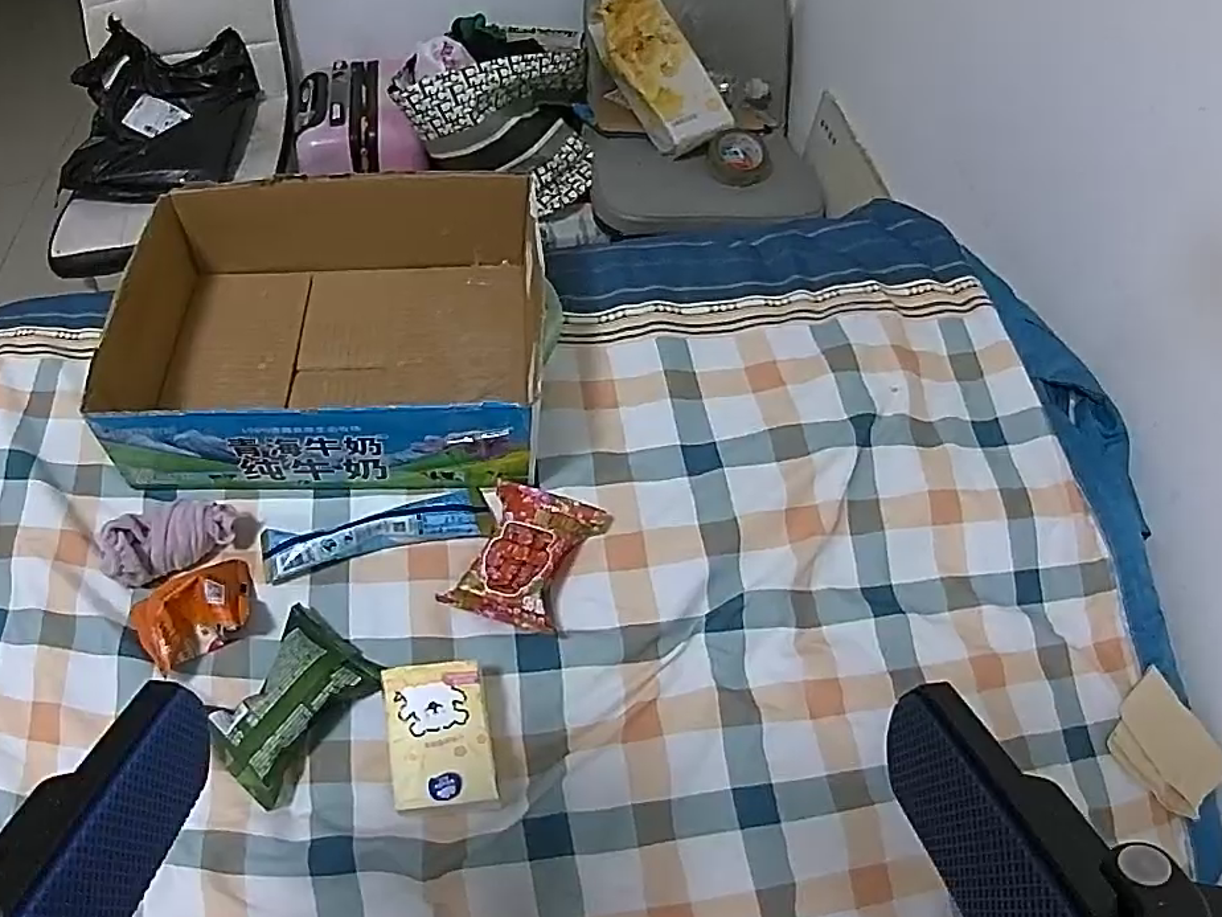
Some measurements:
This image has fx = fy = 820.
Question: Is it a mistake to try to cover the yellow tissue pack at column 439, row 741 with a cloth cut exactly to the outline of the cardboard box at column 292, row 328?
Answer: no

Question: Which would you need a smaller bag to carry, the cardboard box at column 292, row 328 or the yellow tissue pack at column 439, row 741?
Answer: the yellow tissue pack

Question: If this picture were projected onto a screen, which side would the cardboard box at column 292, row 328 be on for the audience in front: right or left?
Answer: left

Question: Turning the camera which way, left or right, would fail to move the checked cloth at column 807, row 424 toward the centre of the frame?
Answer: left

